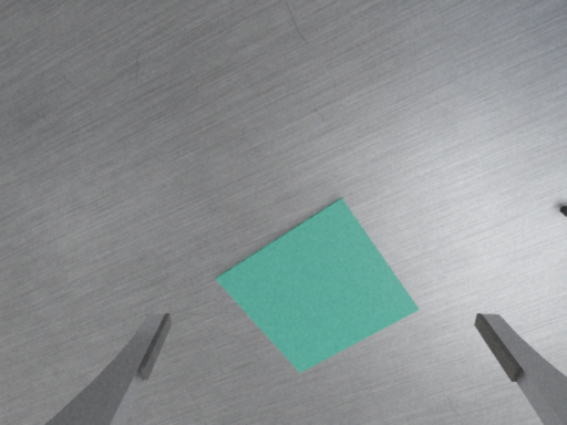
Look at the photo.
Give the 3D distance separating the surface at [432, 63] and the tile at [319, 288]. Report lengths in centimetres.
15.5 centimetres
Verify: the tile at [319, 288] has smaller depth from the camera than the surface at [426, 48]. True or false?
false
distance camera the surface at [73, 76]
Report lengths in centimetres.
21.1 centimetres
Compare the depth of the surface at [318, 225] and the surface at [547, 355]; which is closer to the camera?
the surface at [318, 225]
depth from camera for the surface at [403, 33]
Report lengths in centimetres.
20.0 centimetres
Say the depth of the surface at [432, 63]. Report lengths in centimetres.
20.6 centimetres
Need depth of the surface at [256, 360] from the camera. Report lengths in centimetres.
28.5 centimetres
